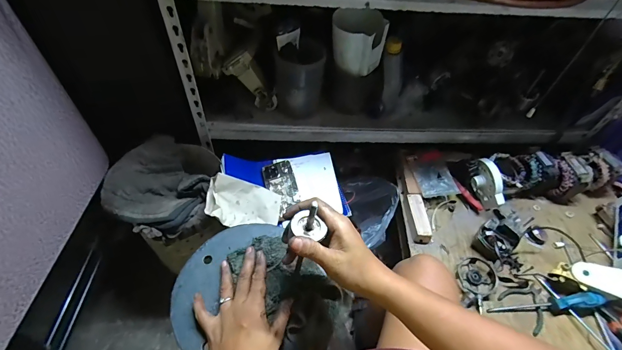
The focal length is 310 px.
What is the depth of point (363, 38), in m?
0.75
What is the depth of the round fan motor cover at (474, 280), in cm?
72.2
